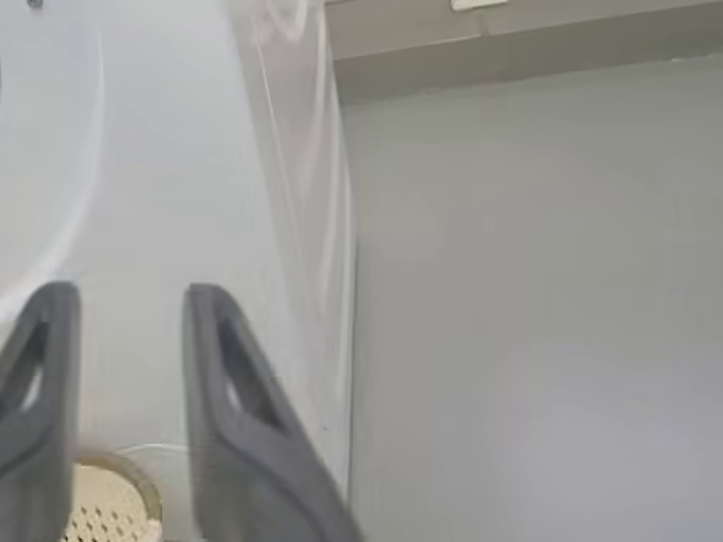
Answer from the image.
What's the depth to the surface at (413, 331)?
86.5 cm
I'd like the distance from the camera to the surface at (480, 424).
75.8 cm
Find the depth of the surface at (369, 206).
105.7 cm
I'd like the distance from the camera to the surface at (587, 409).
76.5 cm
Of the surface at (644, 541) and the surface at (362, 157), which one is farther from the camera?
the surface at (362, 157)
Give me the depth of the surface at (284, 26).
56.7 cm
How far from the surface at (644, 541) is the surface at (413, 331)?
28.0 cm
